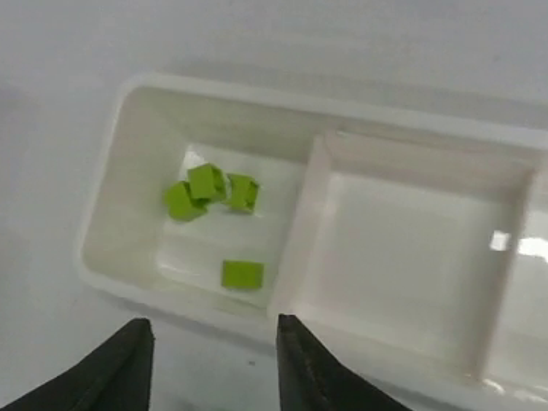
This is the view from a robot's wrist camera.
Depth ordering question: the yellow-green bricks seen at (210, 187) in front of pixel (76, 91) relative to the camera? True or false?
True
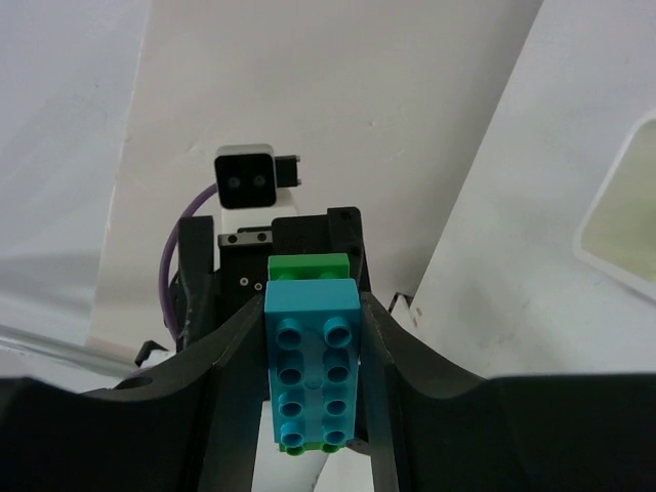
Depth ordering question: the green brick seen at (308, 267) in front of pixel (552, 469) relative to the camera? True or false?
False
